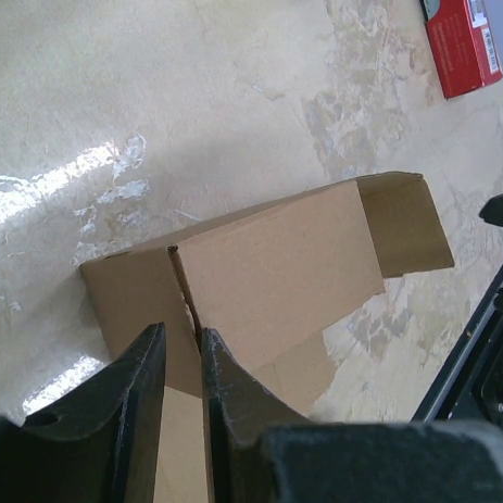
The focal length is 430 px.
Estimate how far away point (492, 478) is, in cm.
3.1
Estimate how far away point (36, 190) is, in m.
0.22
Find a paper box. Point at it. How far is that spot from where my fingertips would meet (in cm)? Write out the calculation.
Where the fingertips would meet: pixel (182, 334), depth ≈ 14.8 cm
Paper box: pixel (267, 274), depth ≈ 16.6 cm
Ahead = object depth − fingertip depth = 16.6 − 14.8 = 1.8 cm
Right of the fingertips ≈ 3.2 cm
Down from the fingertips ≈ -2.0 cm
Distance = √(ahead² + right² + down²) = √(1.8² + 3.2² + (-2.0)²) = 4.2 cm
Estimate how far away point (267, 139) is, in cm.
30.8
